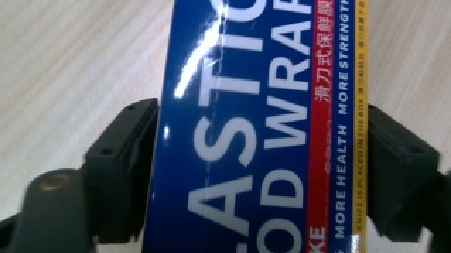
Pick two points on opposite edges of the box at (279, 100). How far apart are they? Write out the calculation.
Physical span ≈ 4.7 cm
Edges: (161, 100), (366, 100)
Apparent span = 366 - 161 = 205 px
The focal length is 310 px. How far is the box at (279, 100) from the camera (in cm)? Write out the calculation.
Distance from the camera = focal length * physical span / apparent span = 310 * 4.7 / 205 = 7.1 cm
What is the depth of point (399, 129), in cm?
7.6
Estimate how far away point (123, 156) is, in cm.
6.8
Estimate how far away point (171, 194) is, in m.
0.066
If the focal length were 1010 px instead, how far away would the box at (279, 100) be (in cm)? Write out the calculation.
Distance from the camera = focal length * physical span / apparent span = 1010 * 4.7 / 205 = 23.2 cm
